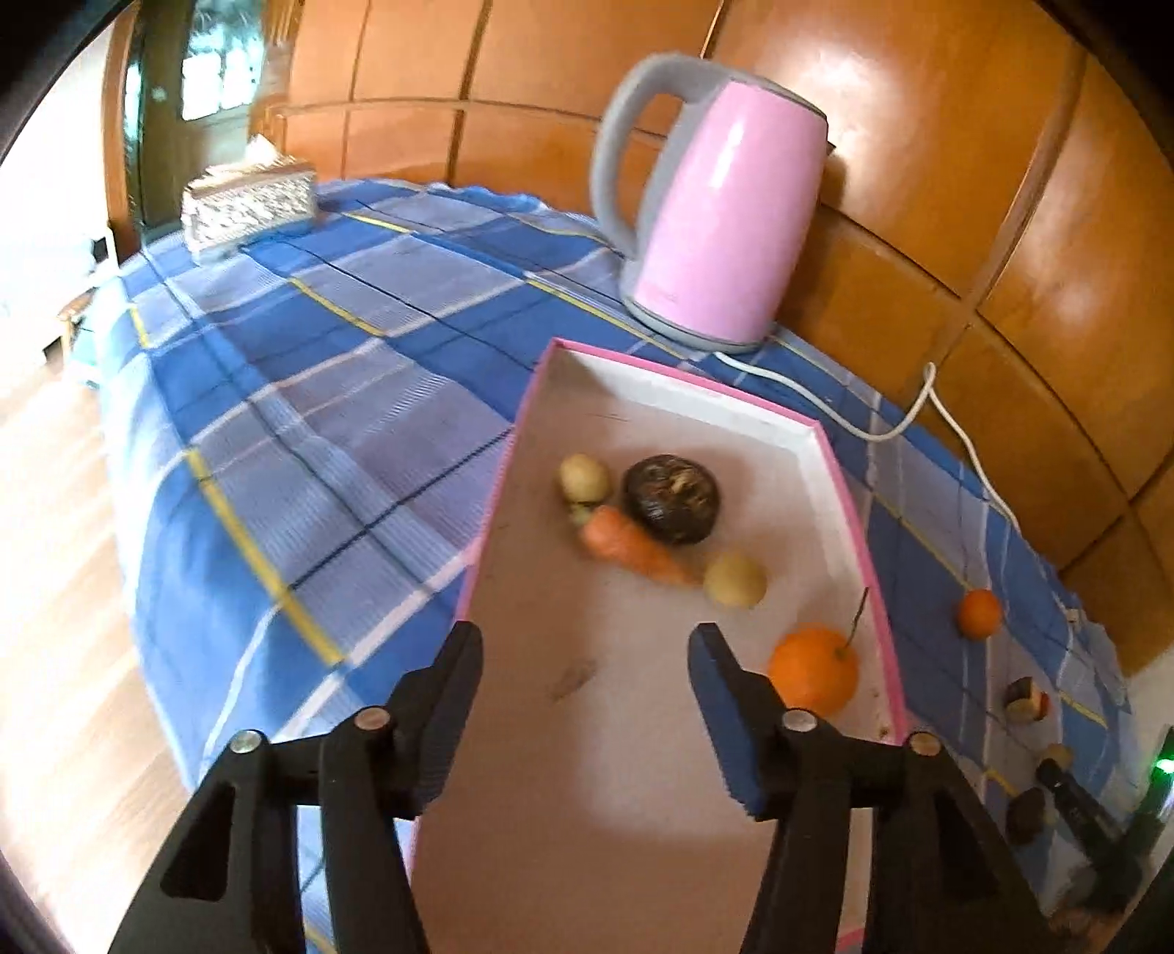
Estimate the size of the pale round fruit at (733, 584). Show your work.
Actual span ≈ 2.3 cm
Opposite edges: (721, 604), (749, 558)
Span in pixels = sqrt((749 - 721)^2 + (604 - 558)^2) = 54 px
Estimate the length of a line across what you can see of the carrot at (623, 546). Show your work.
Actual span ≈ 4.5 cm
Opposite edges: (588, 518), (668, 583)
Span in pixels = sqrt((668 - 588)^2 + (583 - 518)^2) = 103 px
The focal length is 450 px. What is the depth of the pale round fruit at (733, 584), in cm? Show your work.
Distance from the camera = focal length * actual span / span in pixels = 450 * 2.3 / 54 = 19.2 cm
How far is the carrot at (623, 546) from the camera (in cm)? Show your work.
Distance from the camera = focal length * actual span / span in pixels = 450 * 4.5 / 103 = 19.7 cm
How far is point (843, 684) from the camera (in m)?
0.146
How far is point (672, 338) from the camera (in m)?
0.348
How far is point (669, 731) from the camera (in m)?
0.153
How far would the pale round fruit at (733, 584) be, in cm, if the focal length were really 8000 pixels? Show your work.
Distance from the camera = focal length * actual span / span in pixels = 8000 * 2.3 / 54 = 340.7 cm
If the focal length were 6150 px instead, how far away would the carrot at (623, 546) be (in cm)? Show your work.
Distance from the camera = focal length * actual span / span in pixels = 6150 * 4.5 / 103 = 268.7 cm
